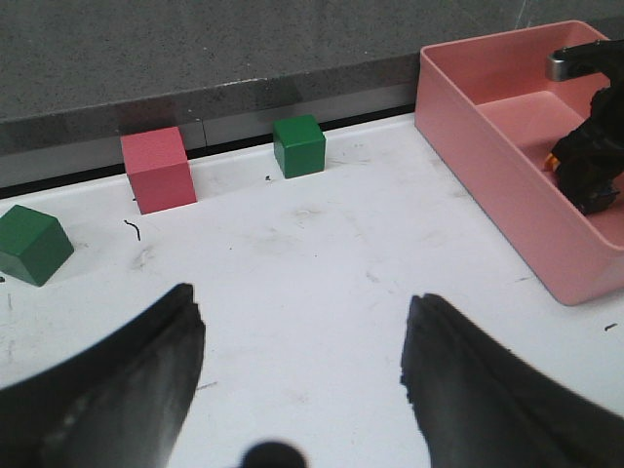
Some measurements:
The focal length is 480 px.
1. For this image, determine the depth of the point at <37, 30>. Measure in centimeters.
about 57.5 cm
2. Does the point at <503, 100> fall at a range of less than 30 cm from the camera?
no
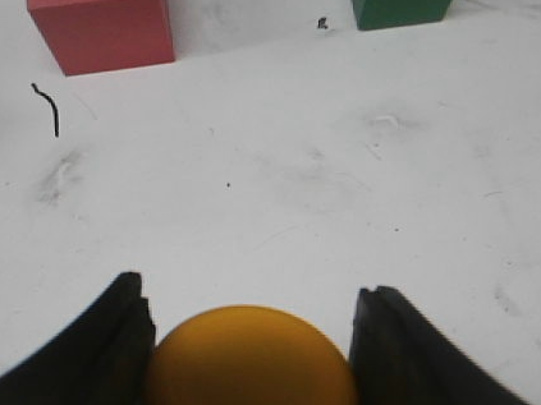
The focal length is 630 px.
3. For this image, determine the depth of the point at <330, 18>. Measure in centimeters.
about 35.1 cm
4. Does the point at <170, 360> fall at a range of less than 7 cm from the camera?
no
